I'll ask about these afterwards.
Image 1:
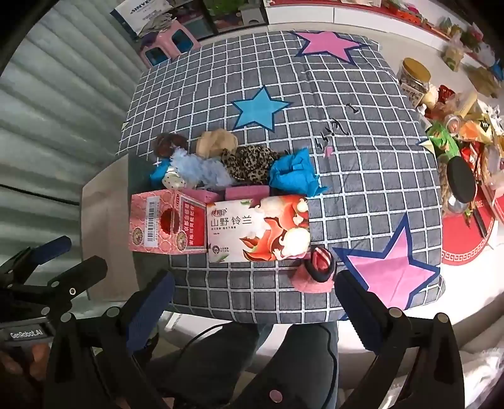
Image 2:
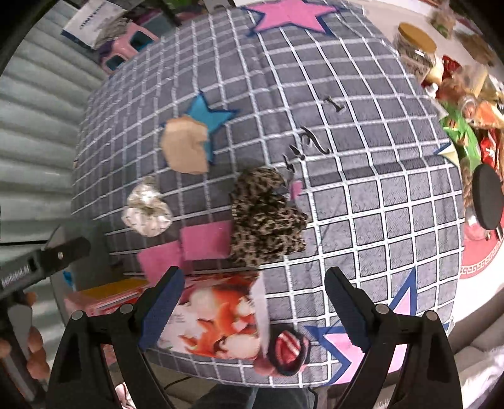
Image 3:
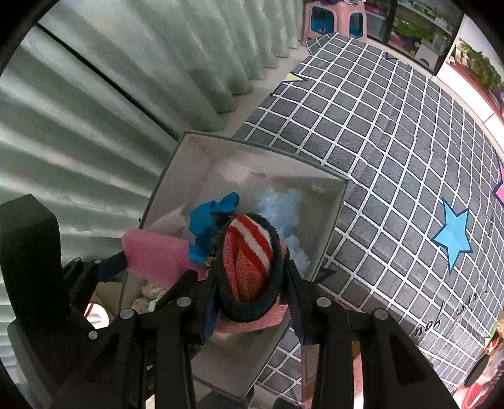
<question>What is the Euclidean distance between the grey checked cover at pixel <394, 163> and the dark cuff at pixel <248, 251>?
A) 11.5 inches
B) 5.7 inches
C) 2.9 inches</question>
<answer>A) 11.5 inches</answer>
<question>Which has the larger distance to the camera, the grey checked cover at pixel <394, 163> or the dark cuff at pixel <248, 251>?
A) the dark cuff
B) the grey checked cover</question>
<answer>B) the grey checked cover</answer>
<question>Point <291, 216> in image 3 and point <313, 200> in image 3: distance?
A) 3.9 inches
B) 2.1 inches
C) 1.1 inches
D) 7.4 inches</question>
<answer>B) 2.1 inches</answer>
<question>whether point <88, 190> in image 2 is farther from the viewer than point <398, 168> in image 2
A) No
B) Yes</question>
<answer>B) Yes</answer>
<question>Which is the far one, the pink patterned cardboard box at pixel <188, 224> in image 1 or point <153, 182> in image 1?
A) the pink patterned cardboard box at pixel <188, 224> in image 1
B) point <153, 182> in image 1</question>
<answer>B) point <153, 182> in image 1</answer>
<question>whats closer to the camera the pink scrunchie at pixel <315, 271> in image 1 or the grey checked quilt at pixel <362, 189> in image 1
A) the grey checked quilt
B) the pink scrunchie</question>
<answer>B) the pink scrunchie</answer>
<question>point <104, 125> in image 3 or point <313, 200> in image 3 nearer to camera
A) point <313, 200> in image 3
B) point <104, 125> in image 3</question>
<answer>A) point <313, 200> in image 3</answer>
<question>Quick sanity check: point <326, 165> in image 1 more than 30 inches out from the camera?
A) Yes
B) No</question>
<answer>B) No</answer>
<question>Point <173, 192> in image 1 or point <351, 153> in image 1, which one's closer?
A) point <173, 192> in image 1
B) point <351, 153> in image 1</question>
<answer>A) point <173, 192> in image 1</answer>
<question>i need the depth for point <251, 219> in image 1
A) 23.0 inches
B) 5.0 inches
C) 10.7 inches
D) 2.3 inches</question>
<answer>C) 10.7 inches</answer>
